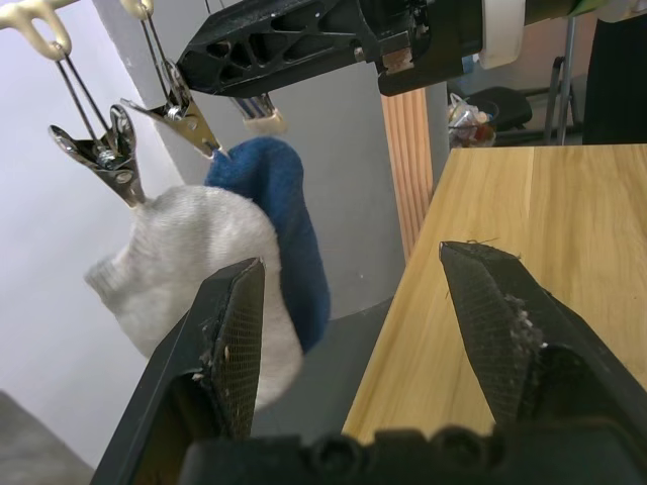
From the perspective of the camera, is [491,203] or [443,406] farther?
[491,203]

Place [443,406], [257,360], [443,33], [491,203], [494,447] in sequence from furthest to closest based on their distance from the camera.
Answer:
[491,203] → [443,406] → [443,33] → [257,360] → [494,447]

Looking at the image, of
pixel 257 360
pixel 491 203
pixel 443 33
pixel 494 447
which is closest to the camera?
pixel 494 447

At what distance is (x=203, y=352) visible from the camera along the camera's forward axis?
6.5cm

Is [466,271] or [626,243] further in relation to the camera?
[626,243]

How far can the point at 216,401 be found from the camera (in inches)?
2.56

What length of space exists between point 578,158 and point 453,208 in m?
0.158

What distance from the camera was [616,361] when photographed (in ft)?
0.203

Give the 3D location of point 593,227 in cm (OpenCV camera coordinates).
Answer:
(24.6, -1.3, 36.4)

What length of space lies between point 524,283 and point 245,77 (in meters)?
0.105

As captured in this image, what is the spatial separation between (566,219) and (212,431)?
0.404 meters

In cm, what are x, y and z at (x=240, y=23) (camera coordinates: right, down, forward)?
(-2.6, -6.6, 11.9)

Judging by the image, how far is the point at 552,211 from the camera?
1.290 feet

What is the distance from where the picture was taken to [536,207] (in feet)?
1.322

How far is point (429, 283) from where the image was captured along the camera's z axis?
35.7 cm

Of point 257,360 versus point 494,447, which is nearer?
point 494,447

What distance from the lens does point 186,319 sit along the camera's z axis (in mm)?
73

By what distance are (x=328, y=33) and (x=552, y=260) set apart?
0.315 meters

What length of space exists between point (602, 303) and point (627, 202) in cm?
12.9

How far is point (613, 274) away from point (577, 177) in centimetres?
13.9

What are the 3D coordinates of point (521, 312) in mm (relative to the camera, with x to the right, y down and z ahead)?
(33, 12, 68)

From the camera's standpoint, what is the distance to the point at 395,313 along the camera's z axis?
13.48 inches

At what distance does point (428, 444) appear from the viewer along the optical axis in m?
0.053
